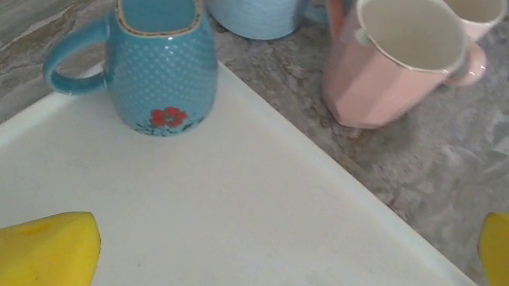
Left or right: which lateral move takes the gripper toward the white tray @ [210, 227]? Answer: Left
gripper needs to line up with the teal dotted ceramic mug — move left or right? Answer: Left
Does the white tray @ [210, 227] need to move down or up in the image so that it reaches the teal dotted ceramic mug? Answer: Up
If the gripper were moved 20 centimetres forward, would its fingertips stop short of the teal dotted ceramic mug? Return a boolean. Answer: False
